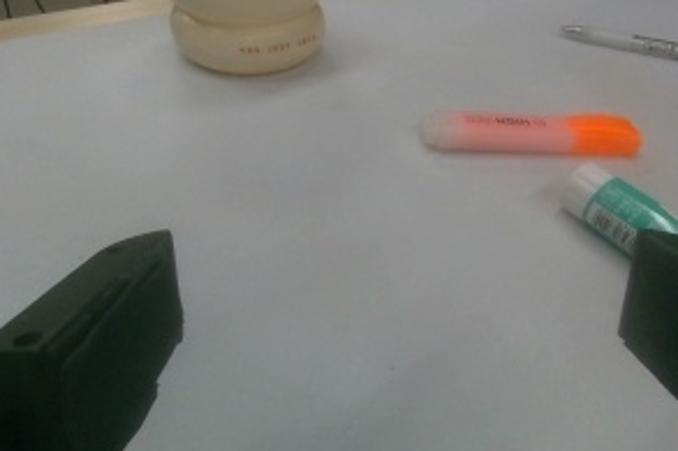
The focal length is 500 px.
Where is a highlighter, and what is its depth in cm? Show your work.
Location: (454, 132)
Edge pixels: (422, 129), (639, 136)
Size in pixels = √((639 − 422)² + (136 − 129)²) = 217 px
Real size ≈ 12.0 cm
Depth = focal length × real size / size in pixels = 500 × 12.0 / 217 = 27.6 cm
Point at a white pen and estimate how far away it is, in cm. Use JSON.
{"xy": [676, 52], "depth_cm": 37.7}
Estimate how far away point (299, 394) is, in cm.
16.7
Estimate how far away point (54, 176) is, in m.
0.240
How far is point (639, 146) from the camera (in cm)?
27.7
